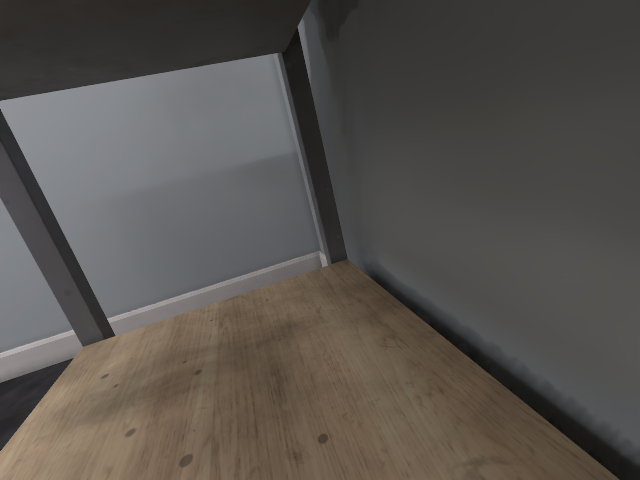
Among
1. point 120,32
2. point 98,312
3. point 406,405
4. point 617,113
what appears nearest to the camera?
point 617,113

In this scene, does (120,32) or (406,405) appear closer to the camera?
(406,405)

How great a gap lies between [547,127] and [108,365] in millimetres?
699

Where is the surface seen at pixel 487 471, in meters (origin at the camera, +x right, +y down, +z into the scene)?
(0.137, 0.189, 0.251)

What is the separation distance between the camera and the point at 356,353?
0.420m

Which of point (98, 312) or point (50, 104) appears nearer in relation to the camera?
point (98, 312)

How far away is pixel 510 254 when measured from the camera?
1.091 ft

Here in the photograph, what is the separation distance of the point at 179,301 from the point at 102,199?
1.440ft

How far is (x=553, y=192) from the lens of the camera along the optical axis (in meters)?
0.267

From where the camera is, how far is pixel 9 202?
1.762 ft

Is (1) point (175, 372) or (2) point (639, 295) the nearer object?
(2) point (639, 295)

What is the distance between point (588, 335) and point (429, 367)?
0.520 feet

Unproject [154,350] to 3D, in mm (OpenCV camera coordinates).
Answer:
(-296, 197, 547)

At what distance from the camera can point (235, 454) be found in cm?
31.7

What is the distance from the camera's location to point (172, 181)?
107.1cm

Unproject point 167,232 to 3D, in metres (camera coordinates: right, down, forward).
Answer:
(-0.550, -0.027, 1.106)

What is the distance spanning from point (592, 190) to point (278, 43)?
524mm

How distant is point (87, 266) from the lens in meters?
1.059

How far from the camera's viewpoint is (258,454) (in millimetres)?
311

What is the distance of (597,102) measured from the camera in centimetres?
21.7

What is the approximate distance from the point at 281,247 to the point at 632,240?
108.6 centimetres

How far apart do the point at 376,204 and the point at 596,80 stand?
419mm

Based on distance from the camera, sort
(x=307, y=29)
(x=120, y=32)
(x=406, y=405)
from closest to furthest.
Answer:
(x=406, y=405) → (x=120, y=32) → (x=307, y=29)
